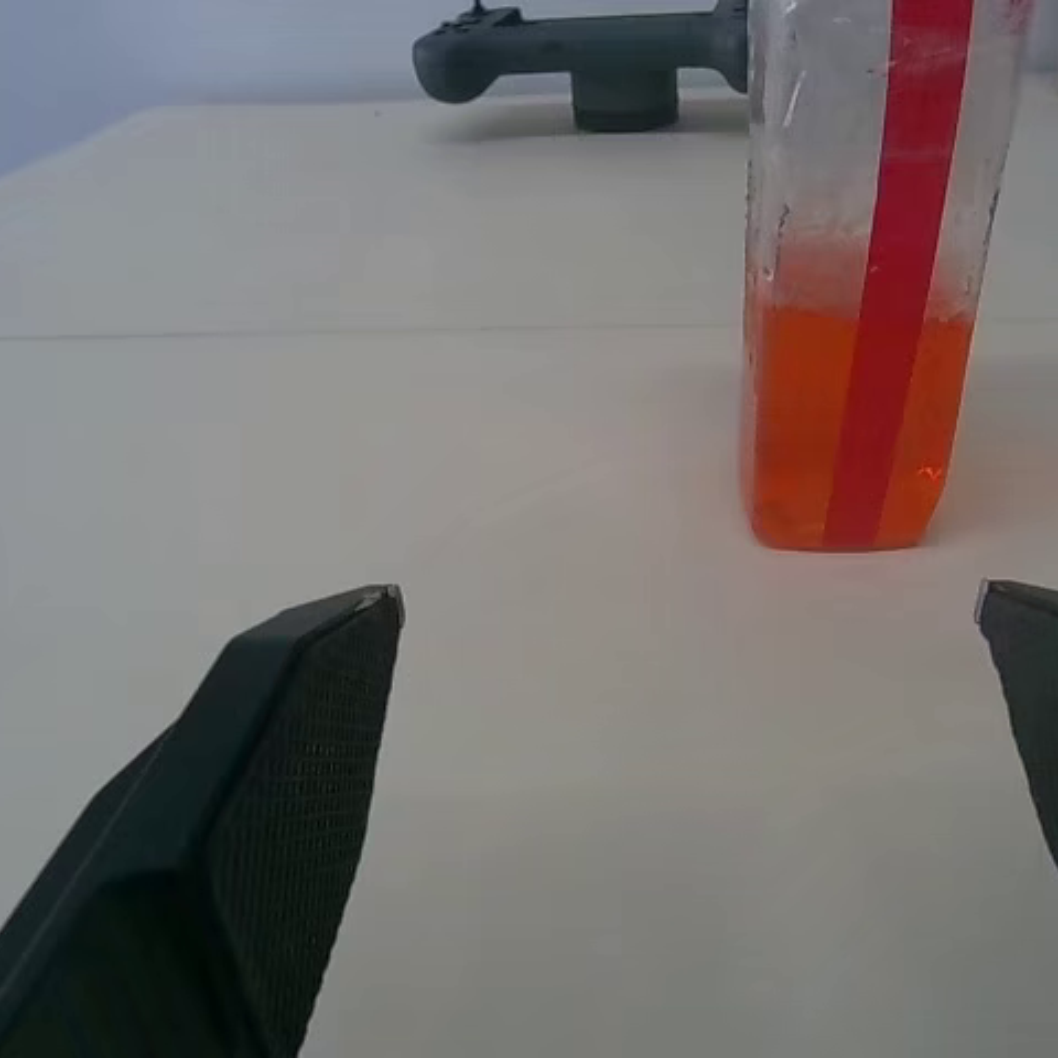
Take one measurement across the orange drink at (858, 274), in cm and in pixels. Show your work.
Physical size: about 4.4 cm
Endpoints: (746, 273), (982, 277)
Size in the image = sqrt((982 - 746)^2 + (277 - 273)^2) = 236 px
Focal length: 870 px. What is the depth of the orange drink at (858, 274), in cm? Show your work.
Depth = focal length * physical size / size in the image = 870 * 4.4 / 236 = 16.2 cm
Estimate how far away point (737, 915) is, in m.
0.122
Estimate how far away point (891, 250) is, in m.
0.157
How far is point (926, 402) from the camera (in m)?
0.174
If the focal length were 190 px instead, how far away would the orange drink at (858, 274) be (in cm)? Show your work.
Depth = focal length * physical size / size in the image = 190 * 4.4 / 236 = 3.5 cm
